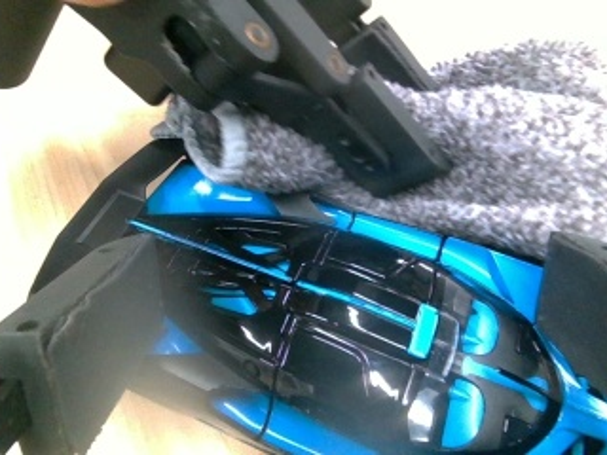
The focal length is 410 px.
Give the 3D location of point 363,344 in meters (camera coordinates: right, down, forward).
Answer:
(0.012, 0.024, 0.085)

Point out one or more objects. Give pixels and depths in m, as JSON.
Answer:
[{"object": "cloth", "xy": [518, 143], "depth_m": 0.103}]

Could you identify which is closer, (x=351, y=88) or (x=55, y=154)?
(x=351, y=88)

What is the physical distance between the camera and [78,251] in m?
0.095

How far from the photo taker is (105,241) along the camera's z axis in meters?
0.103

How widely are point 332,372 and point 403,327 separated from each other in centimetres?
1.7

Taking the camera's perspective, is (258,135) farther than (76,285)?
Yes

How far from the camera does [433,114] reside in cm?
10.9

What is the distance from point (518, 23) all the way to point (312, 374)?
0.186 m

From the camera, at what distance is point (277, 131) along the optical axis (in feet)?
0.316

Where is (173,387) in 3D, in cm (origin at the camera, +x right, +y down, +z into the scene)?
(-2.9, 3.6, 9.3)

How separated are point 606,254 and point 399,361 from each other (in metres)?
0.042

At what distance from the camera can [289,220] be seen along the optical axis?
10.7 centimetres

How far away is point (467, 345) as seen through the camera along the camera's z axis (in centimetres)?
9.2

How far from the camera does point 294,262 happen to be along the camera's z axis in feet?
0.315

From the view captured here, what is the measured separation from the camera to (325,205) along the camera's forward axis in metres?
0.114

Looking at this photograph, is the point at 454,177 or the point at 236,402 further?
the point at 454,177

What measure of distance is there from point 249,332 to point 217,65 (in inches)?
2.16
